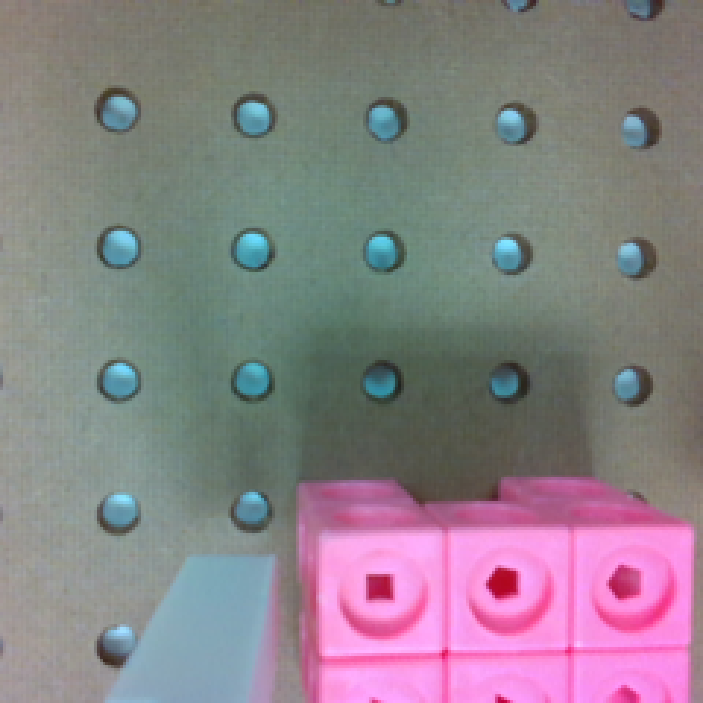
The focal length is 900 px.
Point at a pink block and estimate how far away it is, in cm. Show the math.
Position in the image: (511, 593)
Edges: (497, 502), (497, 651)
Size in the image = 651 − 502 = 149 px
Physical size ≈ 2.6 cm
Distance = focal length × physical size ÷ size in the image = 900 × 2.6 ÷ 149 = 15.7 cm
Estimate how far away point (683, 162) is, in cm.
18.0
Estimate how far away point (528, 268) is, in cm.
17.8
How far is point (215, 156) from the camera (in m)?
0.171
